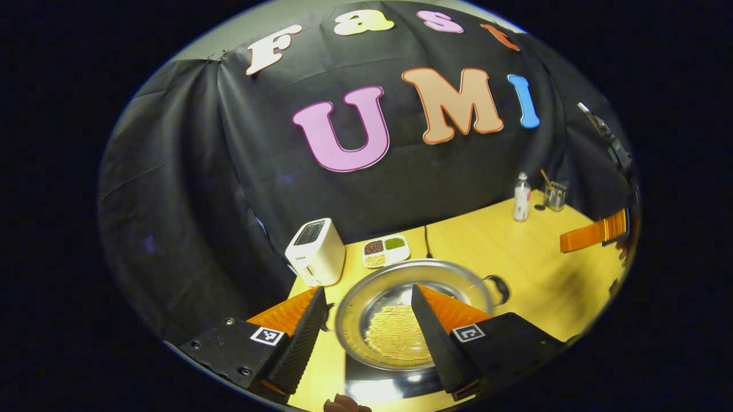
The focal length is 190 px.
What's the depth to the surface at (233, 146)? Answer in centimetres.
53.0
Which is at a greater distance from the camera, the surface at (270, 238) or the surface at (323, 121)?
surface at (270, 238)
Is the surface at (469, 183) at a shallower depth than the surface at (273, 311)? Return a boolean.
False
Tell me the distance from the viewpoint to the surface at (226, 118). Answer in centimetres.
47.7
